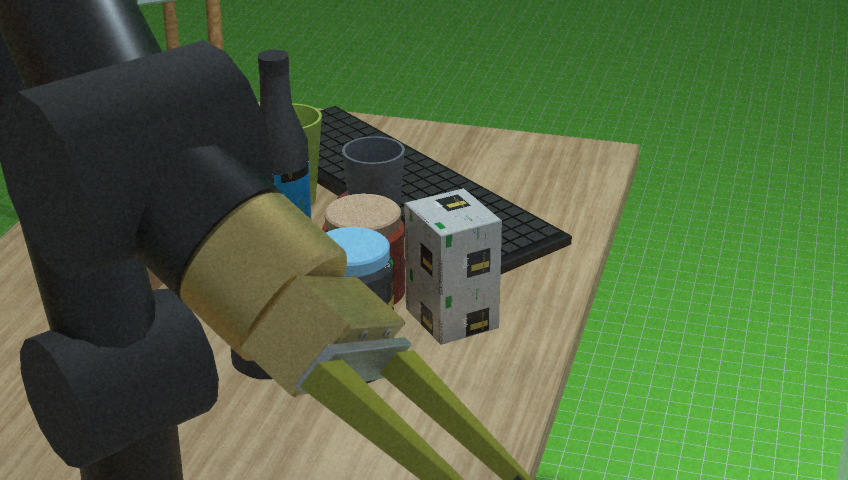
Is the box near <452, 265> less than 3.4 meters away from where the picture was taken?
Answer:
Yes
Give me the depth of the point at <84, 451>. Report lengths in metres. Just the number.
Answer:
0.98
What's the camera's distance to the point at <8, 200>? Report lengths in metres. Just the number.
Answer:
2.99
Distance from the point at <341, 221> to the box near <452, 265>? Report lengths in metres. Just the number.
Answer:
0.12
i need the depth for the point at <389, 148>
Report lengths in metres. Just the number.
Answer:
1.53
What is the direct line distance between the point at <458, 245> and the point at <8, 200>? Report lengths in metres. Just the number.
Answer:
1.86
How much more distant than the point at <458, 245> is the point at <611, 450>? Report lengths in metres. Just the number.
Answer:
0.91
